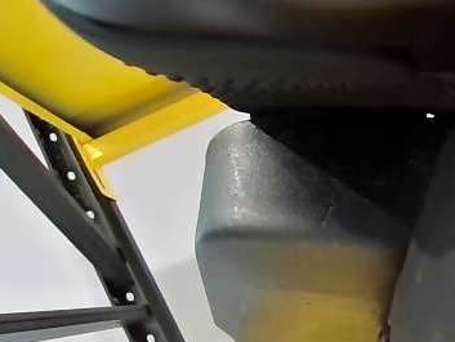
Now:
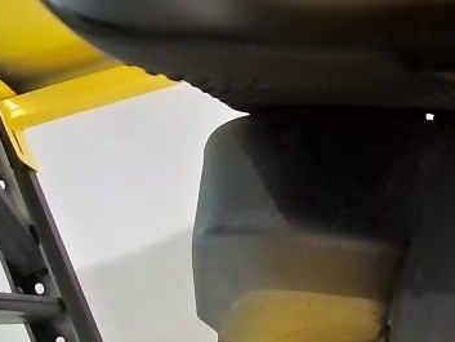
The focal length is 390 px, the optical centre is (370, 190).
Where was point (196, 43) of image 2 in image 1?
on the gripper
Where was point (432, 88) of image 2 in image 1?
on the gripper
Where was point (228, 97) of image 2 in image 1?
on the gripper
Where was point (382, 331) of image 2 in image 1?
on the gripper
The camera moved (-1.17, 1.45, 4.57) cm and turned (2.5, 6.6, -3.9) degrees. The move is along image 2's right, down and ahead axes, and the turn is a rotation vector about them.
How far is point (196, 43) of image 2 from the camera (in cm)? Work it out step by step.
Match in image 1: it moves with the camera, so can't triangulate
Depth ≈ 5.8 cm
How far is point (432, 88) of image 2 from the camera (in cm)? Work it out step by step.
Match in image 1: it moves with the camera, so can't triangulate
Depth ≈ 6.5 cm
